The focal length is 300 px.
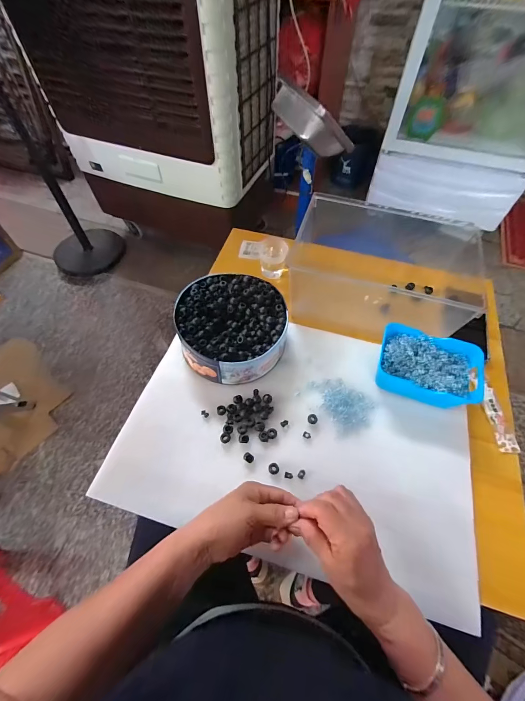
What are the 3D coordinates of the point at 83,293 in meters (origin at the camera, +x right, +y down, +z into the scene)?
(-0.825, -0.263, 1.388)

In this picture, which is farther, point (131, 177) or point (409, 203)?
point (409, 203)

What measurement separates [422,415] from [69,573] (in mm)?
961

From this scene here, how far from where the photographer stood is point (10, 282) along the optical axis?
1465mm

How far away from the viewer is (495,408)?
0.495m

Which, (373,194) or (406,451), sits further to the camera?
(373,194)

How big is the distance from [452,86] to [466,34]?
136mm

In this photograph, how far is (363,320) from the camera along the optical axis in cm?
63.0

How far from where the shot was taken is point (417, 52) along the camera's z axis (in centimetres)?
107.2

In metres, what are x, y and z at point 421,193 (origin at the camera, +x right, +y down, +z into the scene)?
(0.722, -0.715, 1.371)

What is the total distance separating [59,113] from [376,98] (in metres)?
1.452

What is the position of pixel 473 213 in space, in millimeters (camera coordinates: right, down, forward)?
(949, -615, 1352)

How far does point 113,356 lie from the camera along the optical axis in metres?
1.136

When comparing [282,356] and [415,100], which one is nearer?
[282,356]

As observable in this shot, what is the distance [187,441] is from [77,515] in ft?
2.260

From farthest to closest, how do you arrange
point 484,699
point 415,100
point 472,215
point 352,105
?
point 352,105, point 472,215, point 415,100, point 484,699

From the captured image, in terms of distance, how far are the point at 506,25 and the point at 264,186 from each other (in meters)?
0.927

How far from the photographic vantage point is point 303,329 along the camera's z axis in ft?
1.882

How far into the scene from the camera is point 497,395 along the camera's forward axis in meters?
0.515

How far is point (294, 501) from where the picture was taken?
1.218 feet

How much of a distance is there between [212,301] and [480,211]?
1435mm

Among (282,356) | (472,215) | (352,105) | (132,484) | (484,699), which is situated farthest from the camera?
(352,105)

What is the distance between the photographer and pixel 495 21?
1.004 meters
